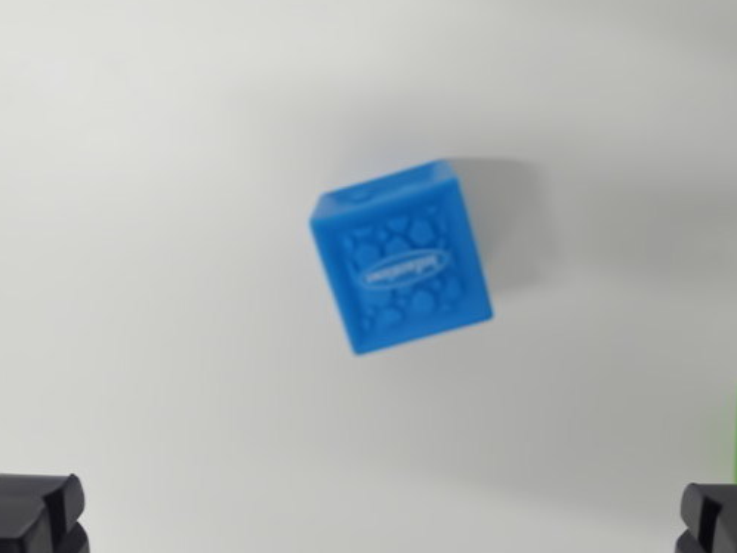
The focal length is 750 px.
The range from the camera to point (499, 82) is 29.5 cm.
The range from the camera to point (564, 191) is 30.5 cm.
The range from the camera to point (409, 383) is 32.9 cm.
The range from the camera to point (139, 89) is 30.0 cm.
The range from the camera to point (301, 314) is 32.2 cm.
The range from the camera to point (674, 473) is 33.8 cm.
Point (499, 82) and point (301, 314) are 12.5 cm apart.
